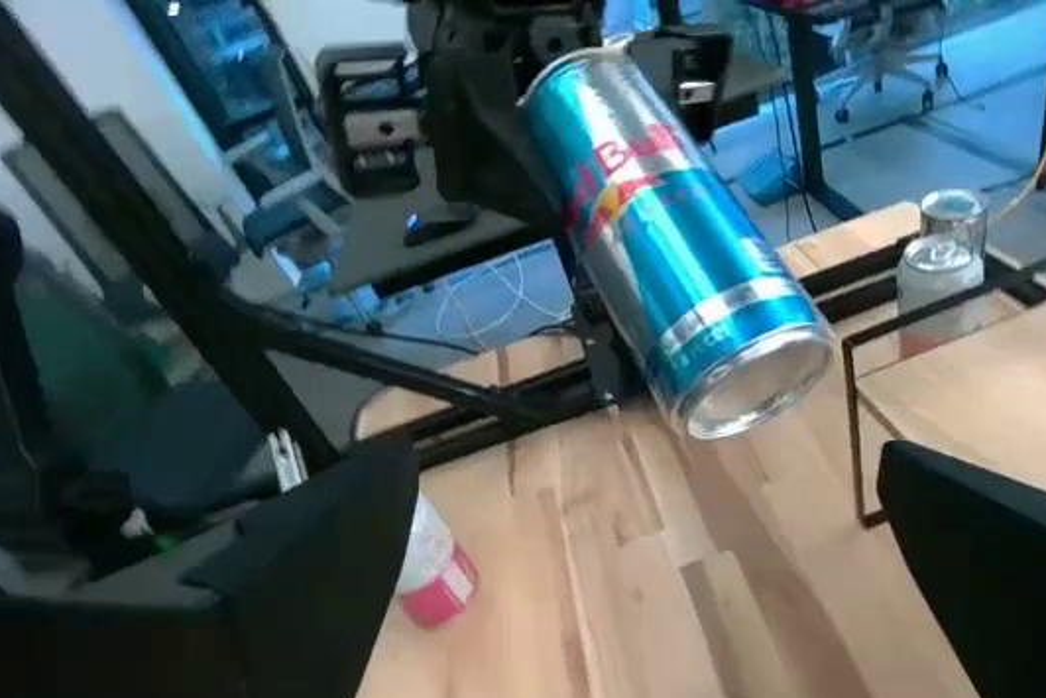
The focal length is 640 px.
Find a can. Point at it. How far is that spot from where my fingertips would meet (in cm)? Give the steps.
Where the fingertips would meet: at (665, 462), depth ≈ 10.9 cm
Can: at (716, 317), depth ≈ 16.6 cm
Ahead = object depth - fingertip depth = 16.6 - 10.9 = 5.7 cm
Right of the fingertips ≈ 1.9 cm
Down from the fingertips ≈ -2.8 cm
Total distance = √(ahead² + right² + down²) = √(5.7² + 1.9² + (-2.8)²) = 6.6 cm
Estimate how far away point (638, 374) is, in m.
0.681
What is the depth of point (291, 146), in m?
2.738
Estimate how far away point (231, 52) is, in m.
2.986
